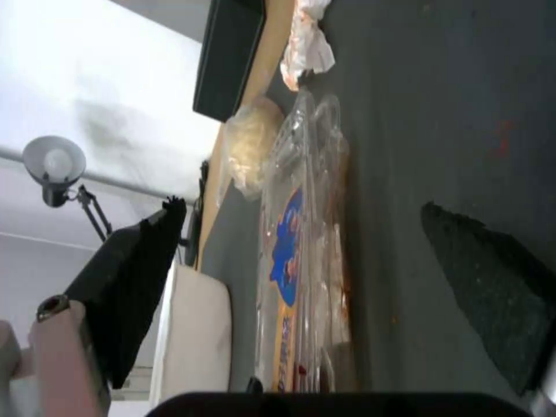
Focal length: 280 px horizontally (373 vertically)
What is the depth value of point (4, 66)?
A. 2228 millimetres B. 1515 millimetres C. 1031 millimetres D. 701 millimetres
D
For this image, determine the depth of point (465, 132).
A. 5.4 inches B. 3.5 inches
A
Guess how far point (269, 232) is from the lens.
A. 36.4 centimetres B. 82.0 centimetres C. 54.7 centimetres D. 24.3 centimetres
D
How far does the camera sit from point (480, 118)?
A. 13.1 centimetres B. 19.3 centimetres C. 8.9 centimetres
A
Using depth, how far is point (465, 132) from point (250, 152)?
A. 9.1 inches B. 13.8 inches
A
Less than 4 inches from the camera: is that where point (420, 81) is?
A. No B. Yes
A
